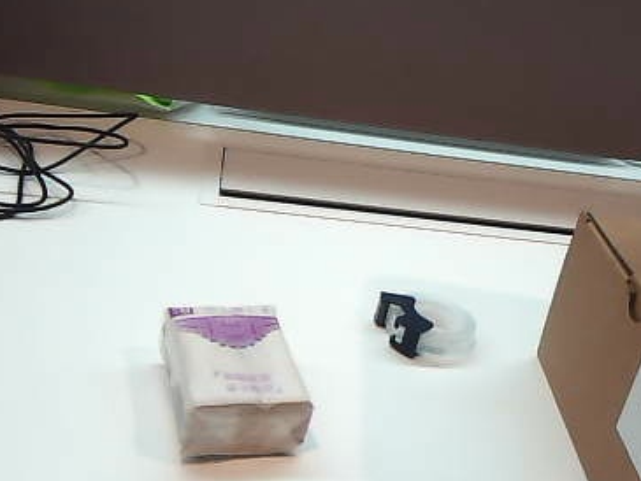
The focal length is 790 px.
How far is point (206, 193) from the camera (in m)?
0.554
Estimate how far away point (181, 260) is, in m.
0.469
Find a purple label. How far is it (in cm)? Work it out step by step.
Location: (230, 332)
Opposite edges: (185, 330), (273, 330)
Size in pixels = 273 - 185 = 88 px
Actual size ~ 3.9 cm
Depth = focal length * actual size / size in pixels = 790 * 3.9 / 88 = 35.0 cm
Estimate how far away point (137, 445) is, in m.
0.332
